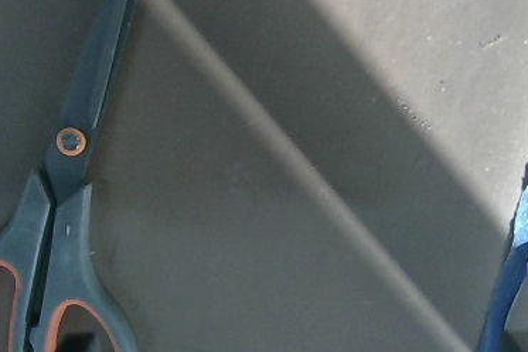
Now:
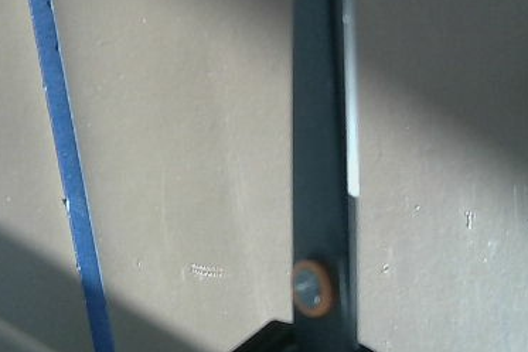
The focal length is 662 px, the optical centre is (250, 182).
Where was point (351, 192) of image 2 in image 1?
moved
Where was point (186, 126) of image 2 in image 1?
out of view
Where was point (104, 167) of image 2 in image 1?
out of view
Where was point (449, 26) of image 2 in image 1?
out of view
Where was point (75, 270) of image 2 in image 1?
out of view
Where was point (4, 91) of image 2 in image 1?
out of view
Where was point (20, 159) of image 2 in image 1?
out of view
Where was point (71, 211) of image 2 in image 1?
out of view
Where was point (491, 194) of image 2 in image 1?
out of view
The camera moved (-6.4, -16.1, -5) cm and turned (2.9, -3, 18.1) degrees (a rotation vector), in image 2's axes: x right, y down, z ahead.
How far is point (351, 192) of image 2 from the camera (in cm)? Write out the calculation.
Same point in image 1: it moved, so can't triangulate
Depth by eye: about 12.1 cm
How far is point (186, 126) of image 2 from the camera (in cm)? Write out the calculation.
Same point in image 1: out of view, so can't triangulate
Depth by eye: about 29.7 cm
